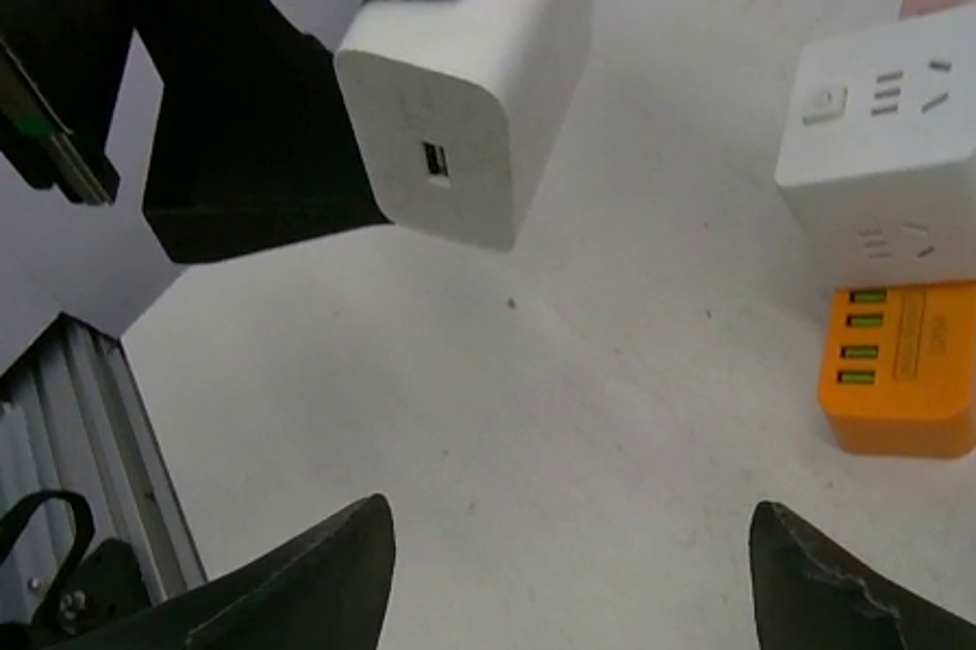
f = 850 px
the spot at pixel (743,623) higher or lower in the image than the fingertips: lower
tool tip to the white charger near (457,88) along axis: 5cm
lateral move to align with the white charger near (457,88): 2cm to the left
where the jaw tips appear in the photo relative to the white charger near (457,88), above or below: below
